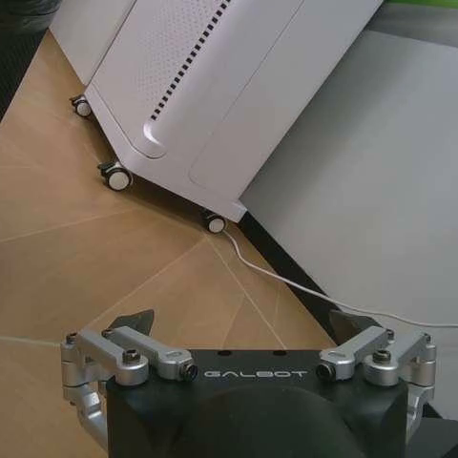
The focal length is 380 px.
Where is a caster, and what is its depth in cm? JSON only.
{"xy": [117, 176], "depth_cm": 75.8}
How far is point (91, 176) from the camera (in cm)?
76.1
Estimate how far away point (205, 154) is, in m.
0.795
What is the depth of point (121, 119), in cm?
82.3
